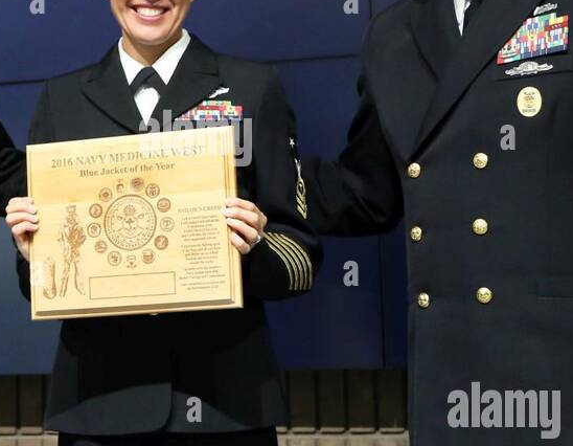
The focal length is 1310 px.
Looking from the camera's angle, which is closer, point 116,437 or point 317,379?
point 116,437

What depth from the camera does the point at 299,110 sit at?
387 centimetres

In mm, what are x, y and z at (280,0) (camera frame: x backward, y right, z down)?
(-3863, -17, -657)

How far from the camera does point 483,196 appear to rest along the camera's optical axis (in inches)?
99.1

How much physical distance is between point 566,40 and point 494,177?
0.29 m

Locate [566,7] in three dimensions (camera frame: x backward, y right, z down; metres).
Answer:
(-2.54, 0.53, -0.41)

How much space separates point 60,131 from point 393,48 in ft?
2.35

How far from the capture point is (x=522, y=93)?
8.27 feet

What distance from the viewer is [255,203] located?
2.64m

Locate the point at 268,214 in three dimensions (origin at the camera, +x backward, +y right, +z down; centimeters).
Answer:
(-266, -4, -2)

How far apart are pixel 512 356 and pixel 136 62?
0.95m

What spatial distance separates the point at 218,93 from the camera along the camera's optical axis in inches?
104

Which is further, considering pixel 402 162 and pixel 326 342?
pixel 326 342

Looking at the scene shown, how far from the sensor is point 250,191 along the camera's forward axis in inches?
105

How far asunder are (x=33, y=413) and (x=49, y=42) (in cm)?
119

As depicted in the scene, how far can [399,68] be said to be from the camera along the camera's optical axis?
2706mm

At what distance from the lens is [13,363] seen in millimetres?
3988

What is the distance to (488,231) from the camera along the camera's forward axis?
250 centimetres

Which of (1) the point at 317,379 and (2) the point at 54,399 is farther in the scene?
(1) the point at 317,379

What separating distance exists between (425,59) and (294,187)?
372 millimetres

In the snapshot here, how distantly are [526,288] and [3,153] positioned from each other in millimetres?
1167
